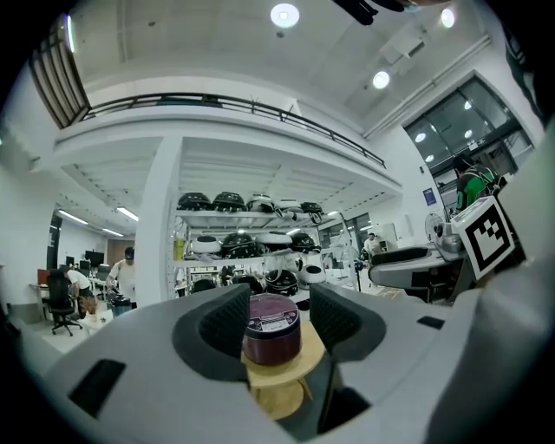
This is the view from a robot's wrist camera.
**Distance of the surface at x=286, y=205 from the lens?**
1397mm

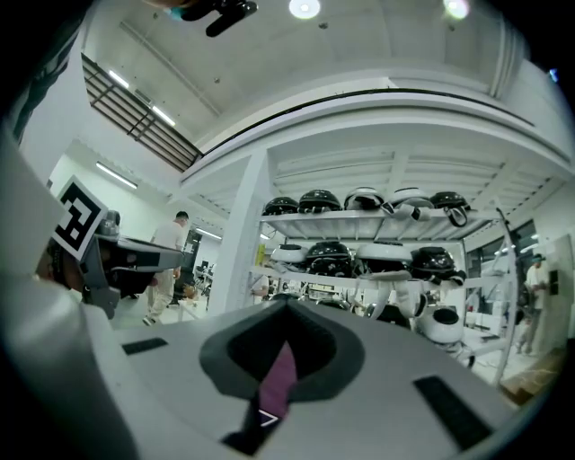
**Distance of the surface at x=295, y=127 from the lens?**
1260mm

